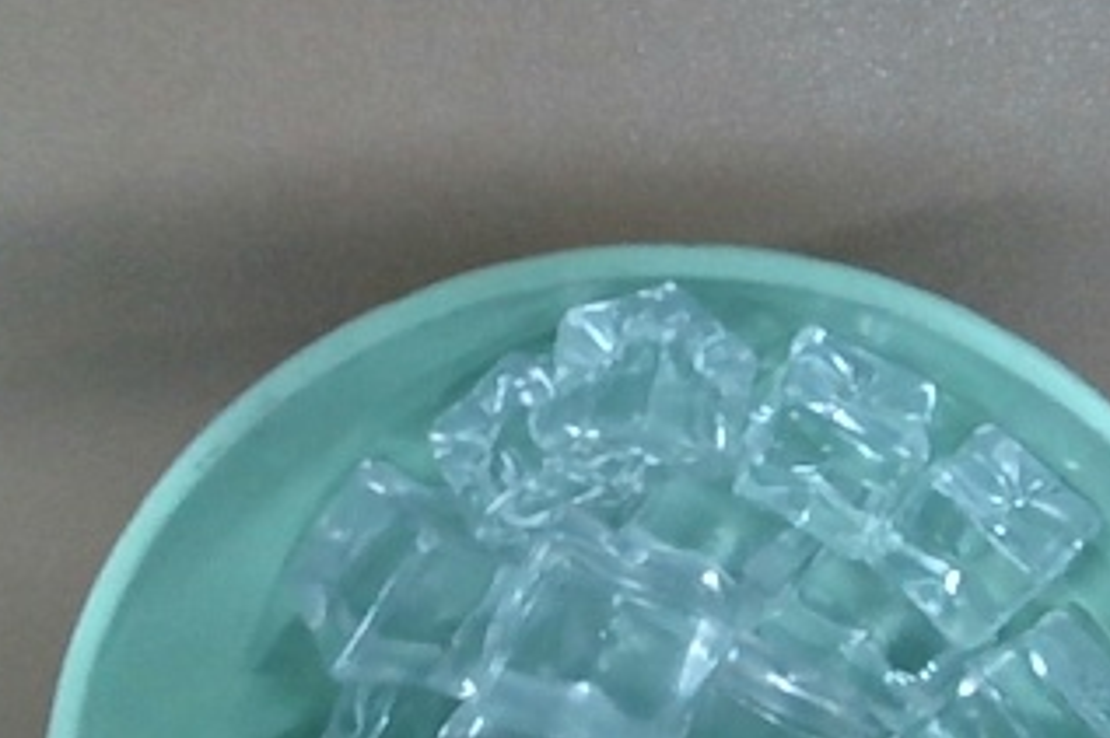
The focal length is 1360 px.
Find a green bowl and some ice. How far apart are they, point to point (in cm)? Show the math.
Green bowl: pixel (183, 725), depth ~ 16.0 cm
Ice: pixel (992, 526), depth ~ 16.3 cm
Gap in the image plane ~ 9.9 cm
Depth gap = 16.3 - 16.0 = 0.3 cm
Straight-line distance = sqrt(gap in the image plane**2 + depth gap**2) = sqrt(9.9**2 + 0.3**2) = 9.9 cm
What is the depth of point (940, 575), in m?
0.166
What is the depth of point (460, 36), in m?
0.182
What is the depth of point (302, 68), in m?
0.183
